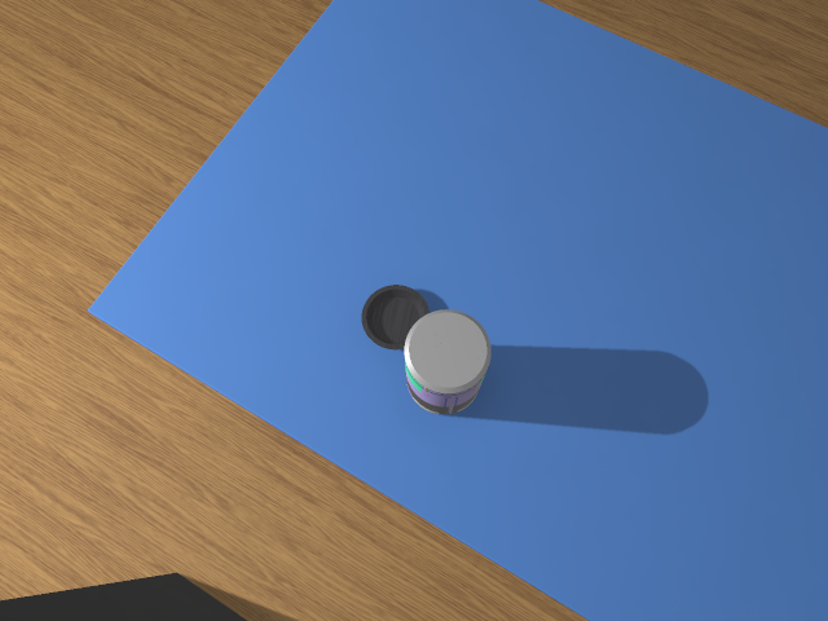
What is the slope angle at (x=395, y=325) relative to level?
Around 0 degrees.
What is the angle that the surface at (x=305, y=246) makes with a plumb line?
Around 90 degrees.
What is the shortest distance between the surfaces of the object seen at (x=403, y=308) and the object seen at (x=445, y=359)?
Around 0.6 centimetres.
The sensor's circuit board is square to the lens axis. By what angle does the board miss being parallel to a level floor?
Around 19 degrees.
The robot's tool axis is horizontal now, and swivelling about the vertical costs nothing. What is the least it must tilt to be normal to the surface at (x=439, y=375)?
Around 90 degrees.
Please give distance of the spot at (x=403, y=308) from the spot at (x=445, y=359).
Around 14.0 centimetres.
